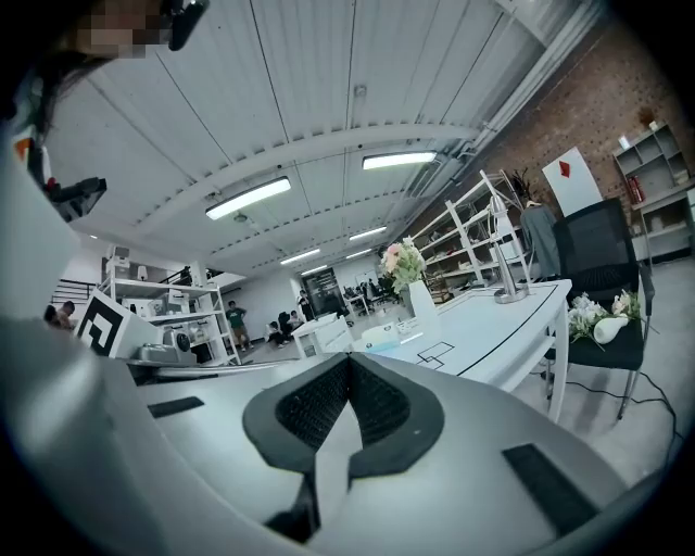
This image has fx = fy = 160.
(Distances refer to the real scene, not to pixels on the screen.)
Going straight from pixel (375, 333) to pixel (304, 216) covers 11.0 ft.
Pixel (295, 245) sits 15.0 ft from the camera.
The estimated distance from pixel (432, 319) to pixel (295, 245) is 15.0 ft.
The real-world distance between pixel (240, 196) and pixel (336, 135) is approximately 4.4 ft.
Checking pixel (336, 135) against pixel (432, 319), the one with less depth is pixel (432, 319).
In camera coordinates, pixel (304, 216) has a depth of 11.2 ft.
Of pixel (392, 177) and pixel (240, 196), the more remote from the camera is pixel (392, 177).
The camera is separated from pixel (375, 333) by 1.9 ft.
